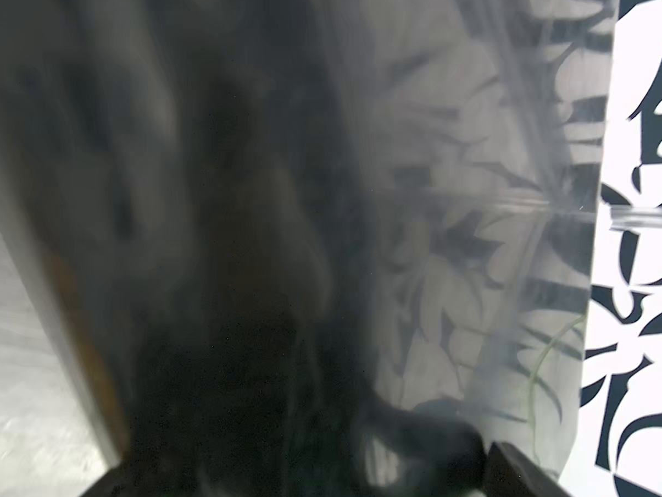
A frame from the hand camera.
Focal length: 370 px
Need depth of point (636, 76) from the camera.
around 56 cm
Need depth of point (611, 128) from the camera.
around 66 cm
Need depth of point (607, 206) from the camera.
around 85 cm
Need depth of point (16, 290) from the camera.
around 16 cm
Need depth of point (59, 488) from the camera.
around 18 cm
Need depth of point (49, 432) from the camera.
around 17 cm
